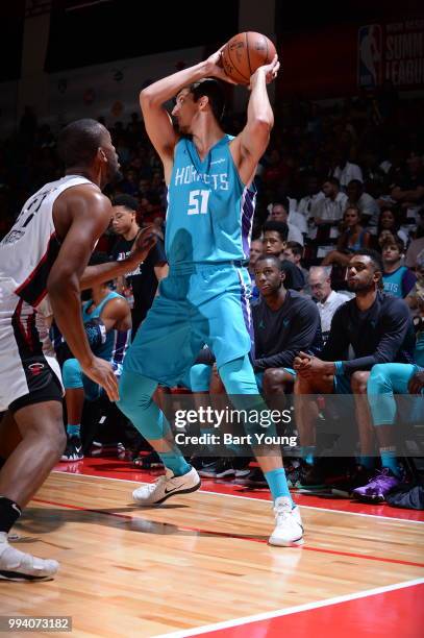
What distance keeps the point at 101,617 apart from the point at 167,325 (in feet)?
6.06

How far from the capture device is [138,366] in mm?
4281

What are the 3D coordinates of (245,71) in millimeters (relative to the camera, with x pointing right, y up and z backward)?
(163, 1211, -4336)

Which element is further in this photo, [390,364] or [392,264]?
[392,264]

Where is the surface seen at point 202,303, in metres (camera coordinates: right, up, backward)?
(-0.04, 0.07, -4.14)

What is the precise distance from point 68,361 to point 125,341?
1.65ft

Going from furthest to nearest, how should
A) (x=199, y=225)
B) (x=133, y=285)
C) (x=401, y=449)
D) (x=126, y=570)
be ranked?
(x=133, y=285), (x=401, y=449), (x=199, y=225), (x=126, y=570)

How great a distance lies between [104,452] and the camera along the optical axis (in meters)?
7.36

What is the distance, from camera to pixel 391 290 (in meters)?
7.27

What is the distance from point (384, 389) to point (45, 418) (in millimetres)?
2542

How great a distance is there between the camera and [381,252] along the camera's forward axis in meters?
7.90

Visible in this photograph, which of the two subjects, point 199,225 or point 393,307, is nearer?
point 199,225

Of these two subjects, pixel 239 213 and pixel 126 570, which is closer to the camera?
pixel 126 570

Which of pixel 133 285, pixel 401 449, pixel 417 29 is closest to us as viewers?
pixel 401 449

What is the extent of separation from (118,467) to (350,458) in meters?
1.82

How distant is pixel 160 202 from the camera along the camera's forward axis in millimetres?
11859

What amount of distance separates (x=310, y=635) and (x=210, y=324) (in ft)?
6.09

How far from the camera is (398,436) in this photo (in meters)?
5.13

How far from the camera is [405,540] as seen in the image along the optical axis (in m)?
3.96

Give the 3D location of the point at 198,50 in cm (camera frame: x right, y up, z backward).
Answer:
(-23, 456, -1506)

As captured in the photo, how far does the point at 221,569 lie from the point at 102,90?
1470 cm

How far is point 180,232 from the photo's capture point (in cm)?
425

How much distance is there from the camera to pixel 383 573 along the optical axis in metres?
3.30
